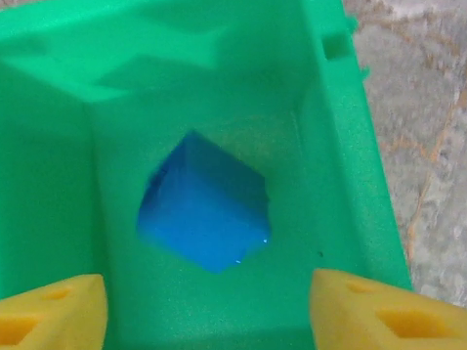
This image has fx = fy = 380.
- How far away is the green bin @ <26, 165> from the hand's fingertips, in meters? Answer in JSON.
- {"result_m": 0.078}
